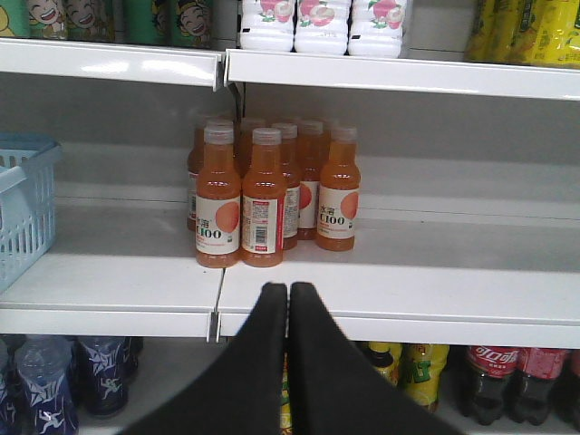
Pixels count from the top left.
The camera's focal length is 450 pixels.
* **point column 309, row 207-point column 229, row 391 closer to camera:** point column 229, row 391
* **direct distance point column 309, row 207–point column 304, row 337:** 654 mm
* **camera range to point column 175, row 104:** 805 mm
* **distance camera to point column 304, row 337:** 88 mm
